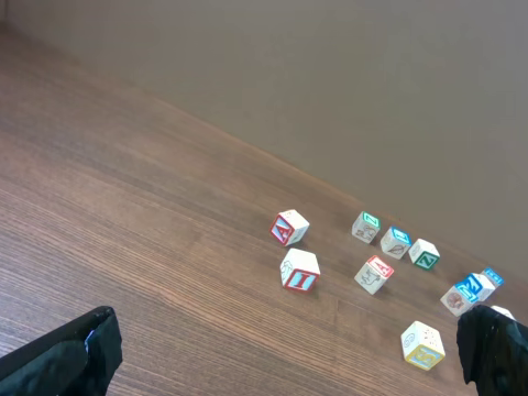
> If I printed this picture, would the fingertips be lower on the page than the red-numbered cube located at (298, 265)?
yes
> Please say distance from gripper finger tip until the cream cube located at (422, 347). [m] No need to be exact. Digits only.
0.30
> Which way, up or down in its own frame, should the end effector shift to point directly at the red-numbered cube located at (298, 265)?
down
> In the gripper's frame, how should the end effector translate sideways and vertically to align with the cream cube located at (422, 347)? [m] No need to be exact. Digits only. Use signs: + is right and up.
[0.12, -0.21]
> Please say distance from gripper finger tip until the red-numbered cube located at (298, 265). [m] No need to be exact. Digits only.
0.26
